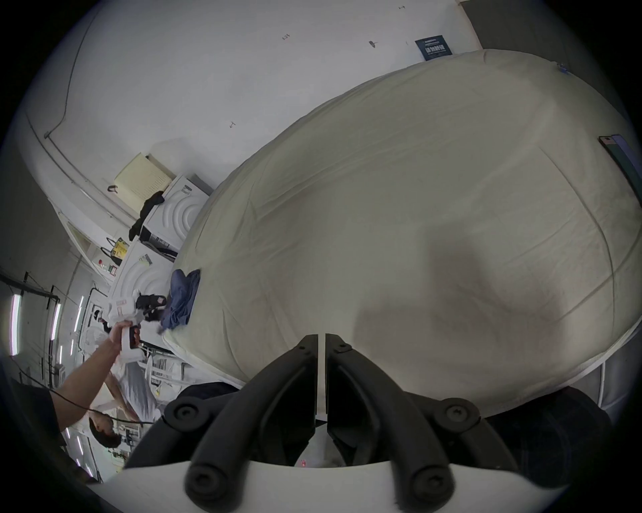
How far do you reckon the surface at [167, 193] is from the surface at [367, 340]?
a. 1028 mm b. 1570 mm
b

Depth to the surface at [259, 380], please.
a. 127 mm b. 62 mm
b

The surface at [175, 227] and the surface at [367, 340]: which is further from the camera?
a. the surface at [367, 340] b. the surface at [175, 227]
b

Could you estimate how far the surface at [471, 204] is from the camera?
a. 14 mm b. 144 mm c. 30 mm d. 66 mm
b

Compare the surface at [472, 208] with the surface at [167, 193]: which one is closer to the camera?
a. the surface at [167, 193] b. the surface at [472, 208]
b

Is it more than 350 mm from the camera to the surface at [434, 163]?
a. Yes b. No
b

